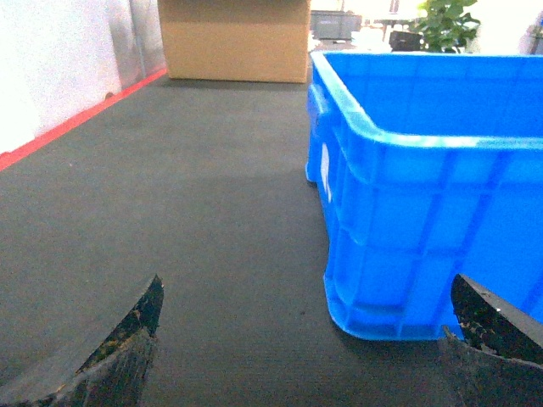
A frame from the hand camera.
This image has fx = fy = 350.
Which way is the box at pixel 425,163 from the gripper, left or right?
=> right
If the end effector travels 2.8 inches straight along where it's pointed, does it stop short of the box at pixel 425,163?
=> yep
